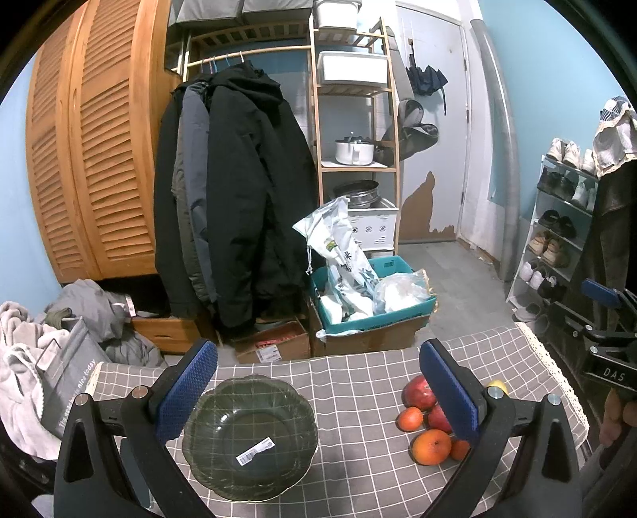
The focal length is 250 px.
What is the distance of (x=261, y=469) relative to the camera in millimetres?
295

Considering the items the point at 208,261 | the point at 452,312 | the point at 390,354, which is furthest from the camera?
the point at 452,312

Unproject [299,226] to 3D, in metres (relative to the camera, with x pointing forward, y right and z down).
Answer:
(0.605, -0.044, -0.106)

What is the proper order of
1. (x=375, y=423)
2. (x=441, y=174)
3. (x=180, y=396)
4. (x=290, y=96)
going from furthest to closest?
1. (x=441, y=174)
2. (x=290, y=96)
3. (x=375, y=423)
4. (x=180, y=396)

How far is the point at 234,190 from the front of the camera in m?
0.556

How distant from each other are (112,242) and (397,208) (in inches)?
40.52

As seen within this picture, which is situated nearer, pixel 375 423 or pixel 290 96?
pixel 375 423

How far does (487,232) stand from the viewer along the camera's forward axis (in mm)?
1560

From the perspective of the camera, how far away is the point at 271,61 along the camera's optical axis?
0.784 meters

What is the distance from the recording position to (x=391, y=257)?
0.888 m

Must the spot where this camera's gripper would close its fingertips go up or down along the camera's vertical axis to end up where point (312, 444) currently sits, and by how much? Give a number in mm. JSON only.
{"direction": "down", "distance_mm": 251}

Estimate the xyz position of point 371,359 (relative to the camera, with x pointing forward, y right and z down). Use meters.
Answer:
(0.482, 0.115, 0.190)

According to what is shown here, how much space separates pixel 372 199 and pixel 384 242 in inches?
7.44

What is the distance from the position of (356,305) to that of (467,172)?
1651mm

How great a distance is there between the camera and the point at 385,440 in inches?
13.22

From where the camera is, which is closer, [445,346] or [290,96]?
[445,346]

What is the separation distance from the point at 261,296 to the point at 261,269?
0.329 ft

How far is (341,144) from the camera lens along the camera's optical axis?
80.7 cm

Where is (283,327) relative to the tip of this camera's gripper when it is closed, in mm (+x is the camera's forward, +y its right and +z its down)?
(782, -128, 188)

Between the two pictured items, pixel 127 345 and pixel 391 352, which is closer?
pixel 391 352

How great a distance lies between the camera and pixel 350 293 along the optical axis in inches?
28.02

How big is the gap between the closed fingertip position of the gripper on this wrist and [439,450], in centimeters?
34.4

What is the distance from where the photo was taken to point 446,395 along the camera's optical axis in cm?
7.5

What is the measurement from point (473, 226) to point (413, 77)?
1235mm

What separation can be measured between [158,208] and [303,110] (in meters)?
0.754

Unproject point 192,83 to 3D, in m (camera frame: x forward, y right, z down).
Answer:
(0.504, -0.372, -0.558)

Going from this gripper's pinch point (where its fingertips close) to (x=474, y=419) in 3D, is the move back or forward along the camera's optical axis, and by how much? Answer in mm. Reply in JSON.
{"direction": "back", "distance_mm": 76}
